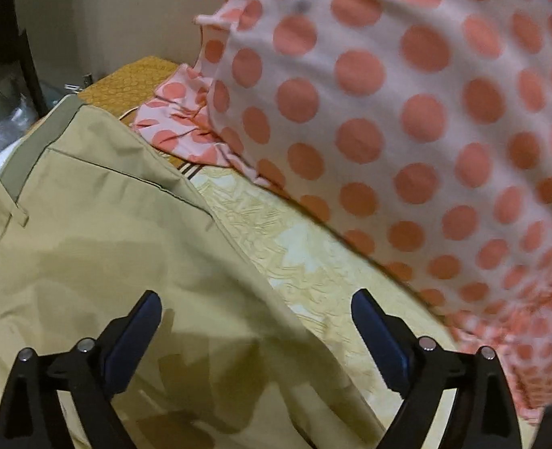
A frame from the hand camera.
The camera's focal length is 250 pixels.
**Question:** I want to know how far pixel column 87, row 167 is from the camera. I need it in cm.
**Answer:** Approx. 14.8cm.

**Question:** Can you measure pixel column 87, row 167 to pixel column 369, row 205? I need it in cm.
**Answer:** Approx. 21.7cm.

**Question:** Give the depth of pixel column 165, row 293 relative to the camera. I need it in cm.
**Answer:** Approx. 13.3cm.

